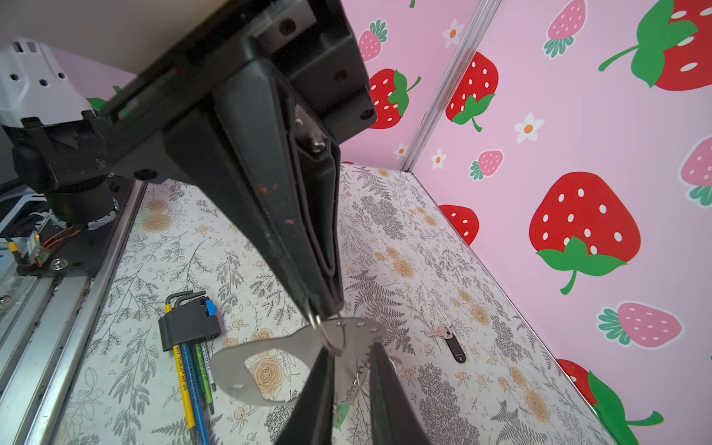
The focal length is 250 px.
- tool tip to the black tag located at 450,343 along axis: 22.7 cm.
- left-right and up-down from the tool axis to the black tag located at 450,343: Right by 17.3 cm / down by 28.7 cm.
